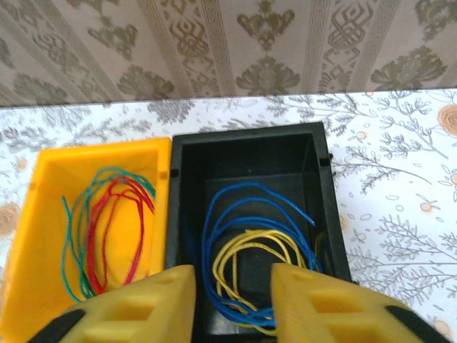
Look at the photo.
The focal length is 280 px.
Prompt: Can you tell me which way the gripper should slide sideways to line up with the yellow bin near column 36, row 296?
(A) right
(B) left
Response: B

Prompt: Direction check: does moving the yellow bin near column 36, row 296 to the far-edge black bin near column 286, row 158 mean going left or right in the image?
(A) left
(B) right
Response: B

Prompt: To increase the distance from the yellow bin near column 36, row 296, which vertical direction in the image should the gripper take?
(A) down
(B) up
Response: B

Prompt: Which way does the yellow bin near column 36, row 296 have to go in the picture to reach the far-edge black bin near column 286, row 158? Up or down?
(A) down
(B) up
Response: B

